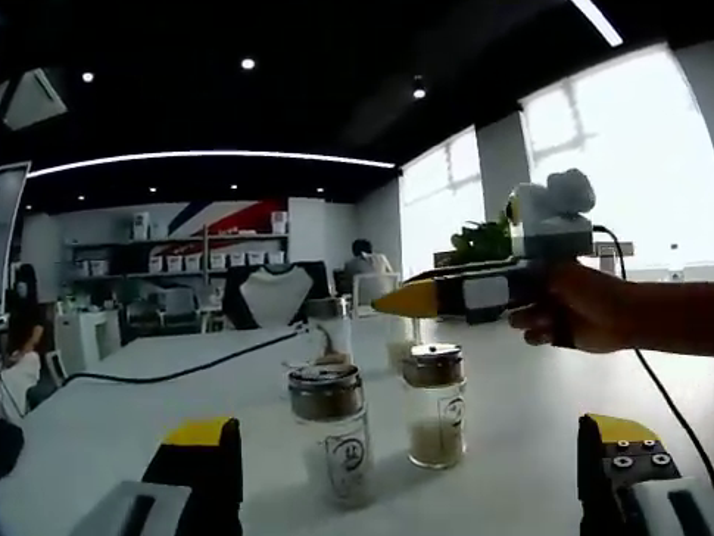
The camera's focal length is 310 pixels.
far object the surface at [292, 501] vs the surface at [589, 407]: the surface at [589, 407]
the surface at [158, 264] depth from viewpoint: 428.8 cm
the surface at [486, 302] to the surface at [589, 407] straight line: 17.6 cm
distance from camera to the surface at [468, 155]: 324.7 cm
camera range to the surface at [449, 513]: 13.1 cm
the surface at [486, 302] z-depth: 20.2 cm
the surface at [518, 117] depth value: 246.3 cm
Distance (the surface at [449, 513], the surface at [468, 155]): 364.7 cm
